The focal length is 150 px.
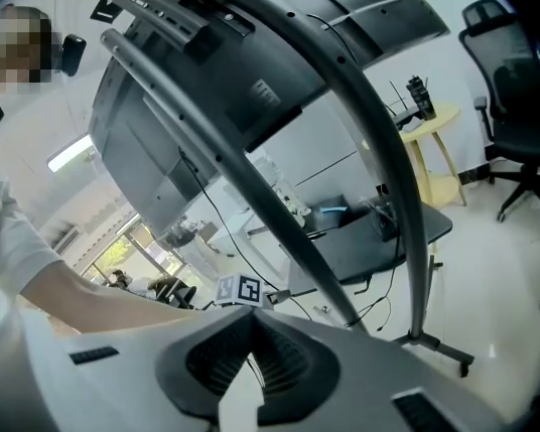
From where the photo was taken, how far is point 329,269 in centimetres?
31.1

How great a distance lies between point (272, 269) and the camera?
1333mm

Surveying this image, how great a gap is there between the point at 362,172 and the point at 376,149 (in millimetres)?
915

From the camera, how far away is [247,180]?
9.24 inches

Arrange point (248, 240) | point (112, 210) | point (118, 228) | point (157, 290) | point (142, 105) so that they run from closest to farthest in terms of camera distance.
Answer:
point (142, 105), point (248, 240), point (157, 290), point (112, 210), point (118, 228)

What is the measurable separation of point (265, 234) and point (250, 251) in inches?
60.85

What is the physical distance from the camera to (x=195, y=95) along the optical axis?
262 mm

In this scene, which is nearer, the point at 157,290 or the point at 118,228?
the point at 157,290

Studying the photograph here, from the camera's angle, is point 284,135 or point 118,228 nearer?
point 284,135

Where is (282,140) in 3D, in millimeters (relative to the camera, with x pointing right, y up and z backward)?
(96, 533, -1030)

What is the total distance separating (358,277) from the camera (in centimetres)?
35.1

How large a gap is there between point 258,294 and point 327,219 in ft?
2.454

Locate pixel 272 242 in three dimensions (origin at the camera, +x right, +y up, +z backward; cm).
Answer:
(4.3, -41.1, -237.0)

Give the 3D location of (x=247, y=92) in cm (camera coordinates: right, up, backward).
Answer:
(-3.7, 24.1, -25.1)

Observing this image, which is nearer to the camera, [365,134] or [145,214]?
[365,134]

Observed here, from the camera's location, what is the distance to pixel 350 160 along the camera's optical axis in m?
0.952

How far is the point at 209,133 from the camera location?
0.209 m

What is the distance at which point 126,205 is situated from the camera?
3.416 m

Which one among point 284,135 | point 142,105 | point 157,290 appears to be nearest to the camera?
point 142,105

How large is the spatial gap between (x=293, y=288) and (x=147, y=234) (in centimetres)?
574.9

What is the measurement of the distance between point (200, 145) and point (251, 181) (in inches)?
3.92

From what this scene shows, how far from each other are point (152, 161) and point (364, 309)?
1.278 meters

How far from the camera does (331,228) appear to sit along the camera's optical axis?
83.5cm
